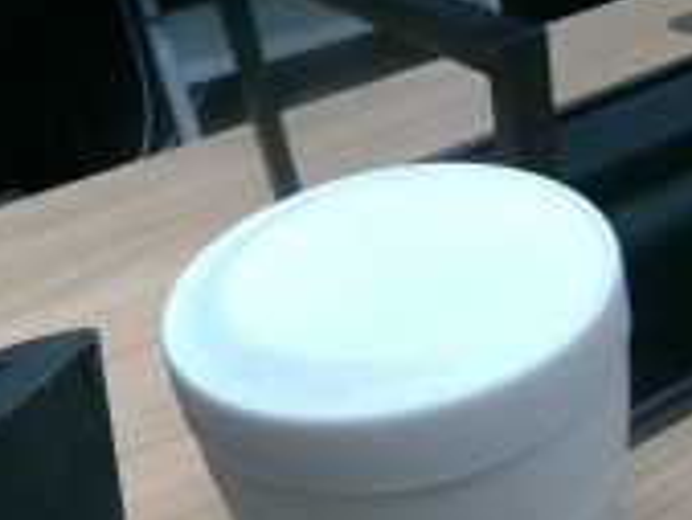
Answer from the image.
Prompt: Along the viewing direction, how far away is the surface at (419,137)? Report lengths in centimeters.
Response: It's roughly 48.9cm from the lens.

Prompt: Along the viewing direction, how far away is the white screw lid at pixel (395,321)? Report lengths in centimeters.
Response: It's roughly 10.1cm from the lens.

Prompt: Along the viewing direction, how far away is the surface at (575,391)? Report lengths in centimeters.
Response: It's roughly 9.3cm from the lens.

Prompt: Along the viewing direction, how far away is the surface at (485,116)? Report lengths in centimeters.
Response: It's roughly 49.5cm from the lens.

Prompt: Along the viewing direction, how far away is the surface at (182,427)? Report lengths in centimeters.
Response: It's roughly 31.3cm from the lens.

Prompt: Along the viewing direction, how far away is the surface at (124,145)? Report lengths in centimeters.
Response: It's roughly 208.8cm from the lens.

